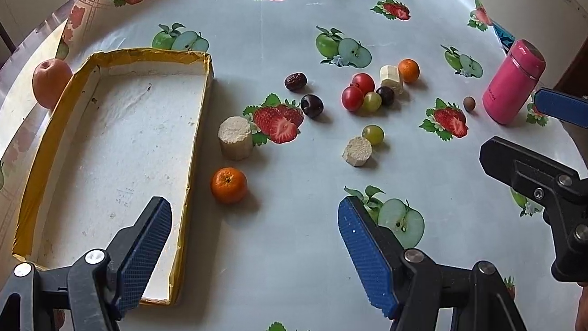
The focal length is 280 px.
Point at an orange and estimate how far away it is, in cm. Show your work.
Position in the image: (229, 184)
Opposite edges: (210, 185), (247, 185)
Span in pixels = 247 - 210 = 37 px
Physical span ≈ 3.5 cm
Distance from the camera = focal length * physical span / span in pixels = 280 * 3.5 / 37 = 26.5 cm
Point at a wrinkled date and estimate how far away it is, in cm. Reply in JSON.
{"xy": [296, 80], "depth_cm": 35.2}
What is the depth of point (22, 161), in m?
0.28
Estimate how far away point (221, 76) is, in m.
0.37
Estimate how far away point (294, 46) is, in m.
0.40
